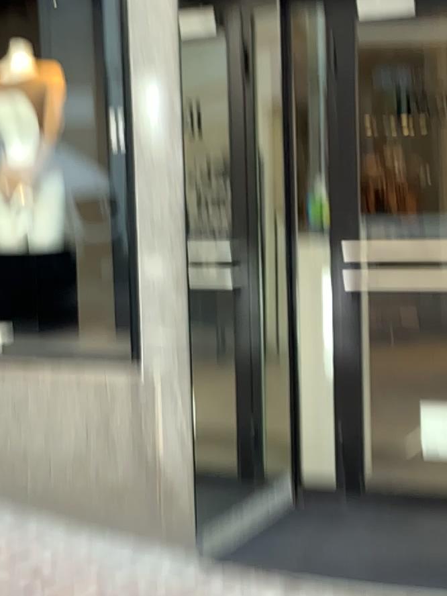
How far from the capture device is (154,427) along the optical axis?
3921 mm

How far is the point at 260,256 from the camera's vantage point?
4949 millimetres

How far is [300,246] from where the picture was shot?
15.9ft

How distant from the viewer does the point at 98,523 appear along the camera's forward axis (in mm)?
4157

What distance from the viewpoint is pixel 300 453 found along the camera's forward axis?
4983mm

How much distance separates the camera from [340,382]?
500cm

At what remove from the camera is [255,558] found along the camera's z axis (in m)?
4.00

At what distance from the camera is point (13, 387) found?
4268mm

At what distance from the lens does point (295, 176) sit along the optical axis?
479cm
